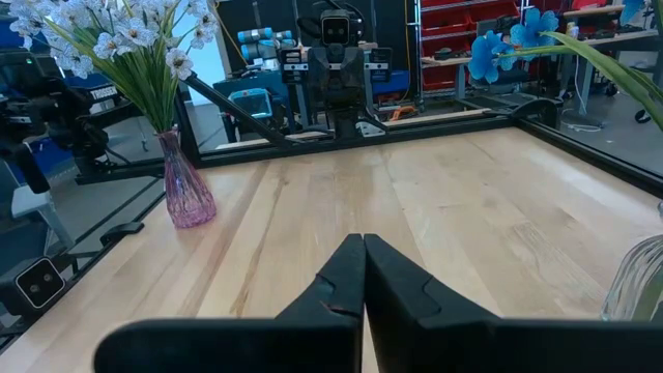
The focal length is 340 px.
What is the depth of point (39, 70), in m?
0.64
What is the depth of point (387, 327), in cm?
7.4
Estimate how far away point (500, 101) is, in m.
2.28
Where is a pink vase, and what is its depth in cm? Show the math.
Position in the image: (190, 200)
Edge pixels: (160, 134), (199, 224)
Apparent span = √((199 - 160)² + (224 - 134)²) = 98 px
Physical span ≈ 14.0 cm
Distance from the camera = focal length × physical span / apparent span = 340 × 14.0 / 98 = 48.6 cm
